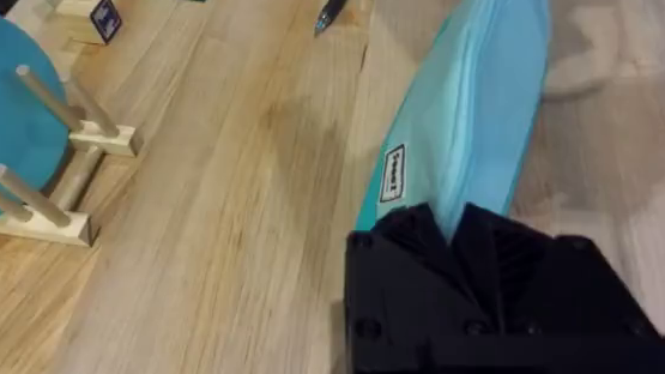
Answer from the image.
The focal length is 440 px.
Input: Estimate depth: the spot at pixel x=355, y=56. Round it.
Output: 35 cm
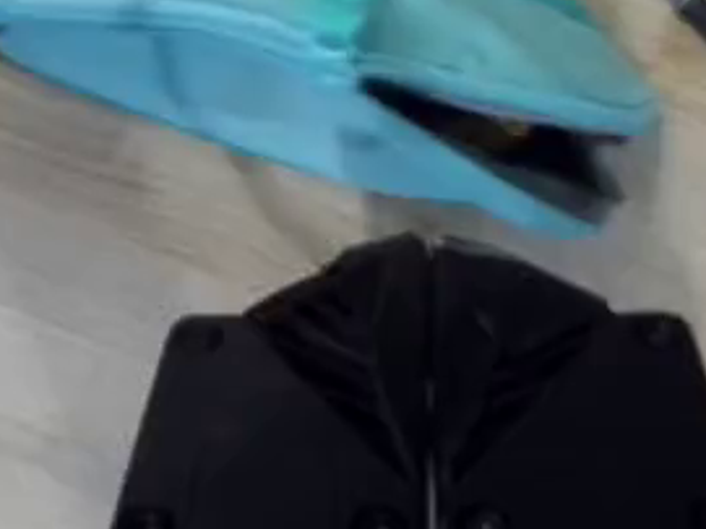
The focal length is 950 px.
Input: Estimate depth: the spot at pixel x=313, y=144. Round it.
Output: 31 cm
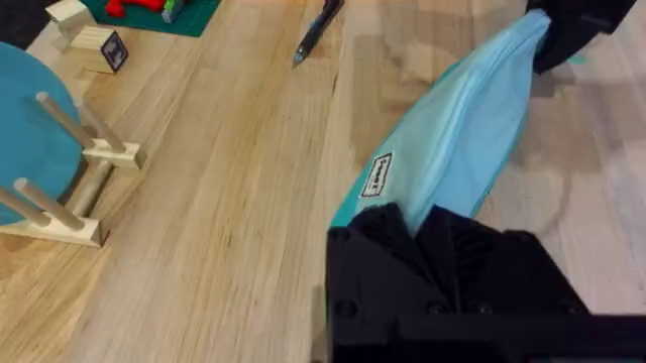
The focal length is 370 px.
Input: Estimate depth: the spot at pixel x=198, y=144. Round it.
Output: 31 cm
